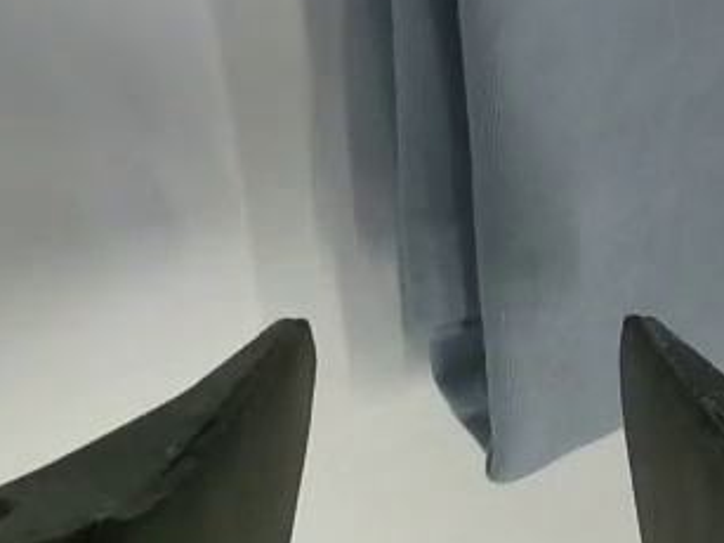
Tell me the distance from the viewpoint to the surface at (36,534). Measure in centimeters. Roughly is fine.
7 centimeters
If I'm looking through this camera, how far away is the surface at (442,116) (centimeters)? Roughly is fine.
16 centimeters
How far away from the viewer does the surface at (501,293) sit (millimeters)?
166 millimeters
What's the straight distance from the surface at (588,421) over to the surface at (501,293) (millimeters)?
47 millimeters
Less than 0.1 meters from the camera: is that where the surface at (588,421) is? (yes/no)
no
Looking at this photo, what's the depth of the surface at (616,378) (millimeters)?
195 millimeters
